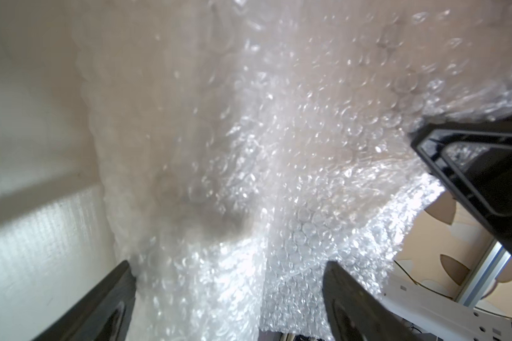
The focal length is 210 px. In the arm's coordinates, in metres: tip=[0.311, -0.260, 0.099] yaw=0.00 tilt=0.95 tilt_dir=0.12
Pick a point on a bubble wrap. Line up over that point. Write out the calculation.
Bubble wrap: pixel (306, 180)
Spot straight below the gripper: (227, 268)
Gap right in the image: about 0.068 m
Gap up in the image: about 0.017 m
Image right, in the arm's axes = (cos(yaw), sin(yaw)) = (cos(0.00), sin(0.00)) = (1.000, 0.000)
Image up, in the arm's axes = (-sin(yaw), cos(yaw)) = (0.000, 1.000)
Move = gap right * image right + gap up * image up = 0.068 * (1.000, 0.000) + 0.017 * (0.000, 1.000) = (0.068, 0.017) m
Target = tip + move = (0.311, -0.260) + (0.068, 0.017) = (0.379, -0.243) m
Distance to move = sqrt(0.068^2 + 0.017^2) = 0.070 m
Lined up before moving (within 0.02 m)? 0.070 >= 0.02, so no
